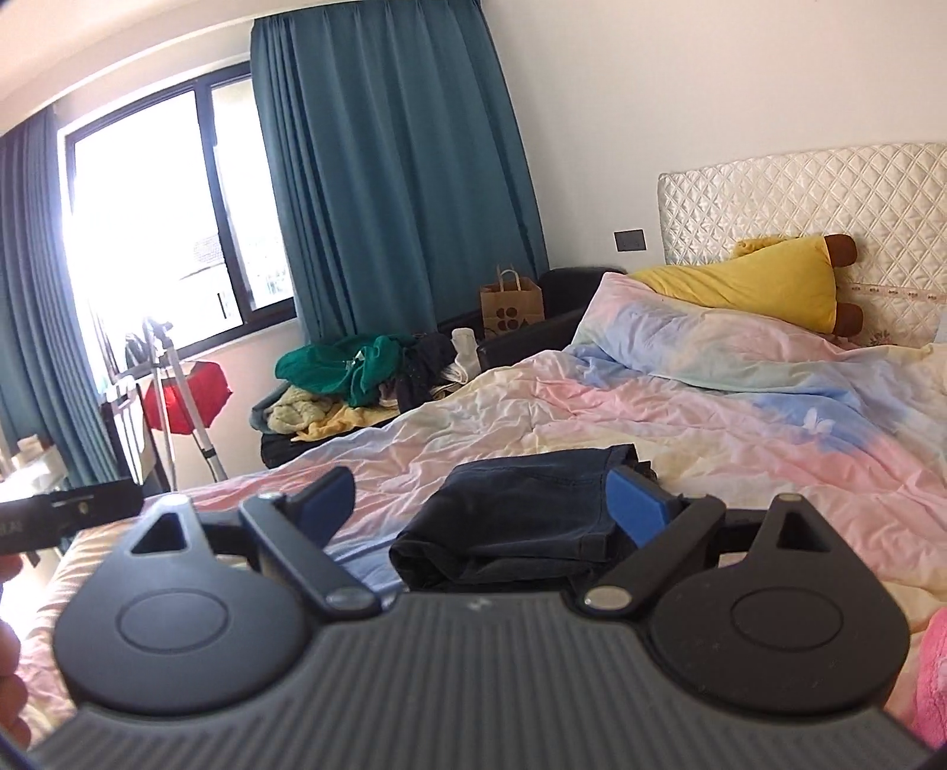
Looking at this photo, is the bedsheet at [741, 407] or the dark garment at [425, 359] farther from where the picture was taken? the dark garment
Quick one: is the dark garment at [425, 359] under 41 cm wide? yes
